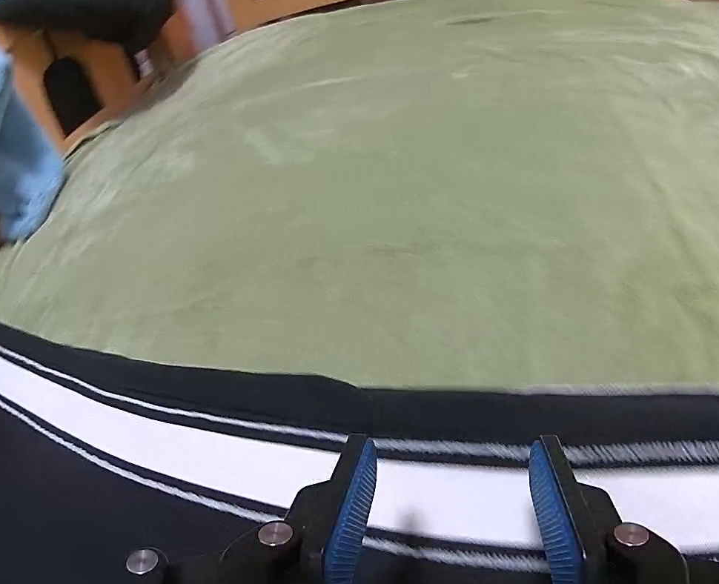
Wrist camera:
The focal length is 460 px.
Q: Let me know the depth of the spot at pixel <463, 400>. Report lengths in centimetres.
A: About 17.1 cm
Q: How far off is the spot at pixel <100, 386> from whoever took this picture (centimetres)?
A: About 26.5 cm
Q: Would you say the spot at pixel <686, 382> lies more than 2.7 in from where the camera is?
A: Yes
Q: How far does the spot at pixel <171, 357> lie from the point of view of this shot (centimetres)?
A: About 28.4 cm
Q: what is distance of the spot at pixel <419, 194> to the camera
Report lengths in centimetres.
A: About 32.3 cm
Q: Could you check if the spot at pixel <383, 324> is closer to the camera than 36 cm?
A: Yes
